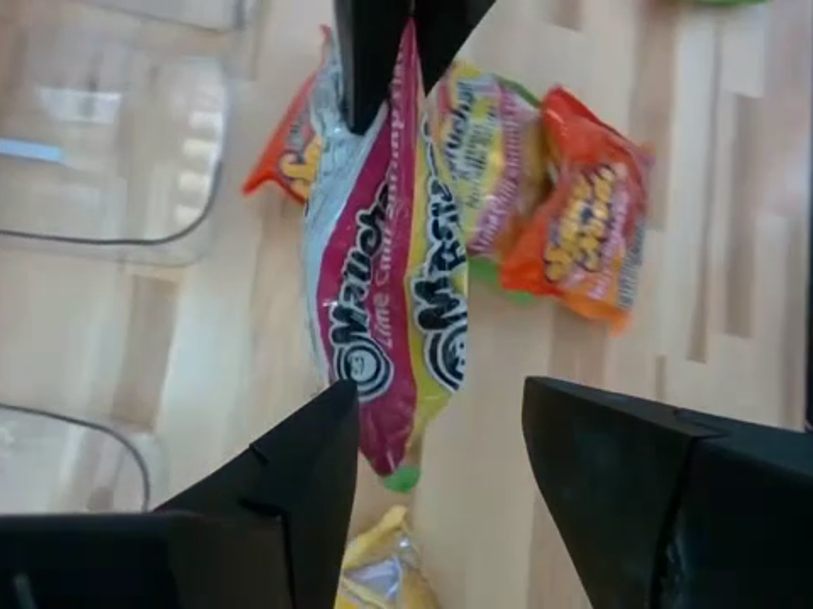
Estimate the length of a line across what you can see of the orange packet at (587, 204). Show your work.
Physical span ≈ 12.3 cm
Edges: (563, 304), (607, 125)
Apparent span = √((607 - 563)² + (304 - 125)²) = 184 px
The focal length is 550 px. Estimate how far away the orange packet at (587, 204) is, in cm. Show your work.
Distance from the camera = focal length · physical span / apparent span = 550 · 12.3 / 184 = 36.8 cm
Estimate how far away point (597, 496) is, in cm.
7.6
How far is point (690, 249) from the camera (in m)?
0.441
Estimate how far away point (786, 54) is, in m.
0.489
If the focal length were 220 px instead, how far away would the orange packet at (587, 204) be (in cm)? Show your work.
Distance from the camera = focal length · physical span / apparent span = 220 · 12.3 / 184 = 14.7 cm
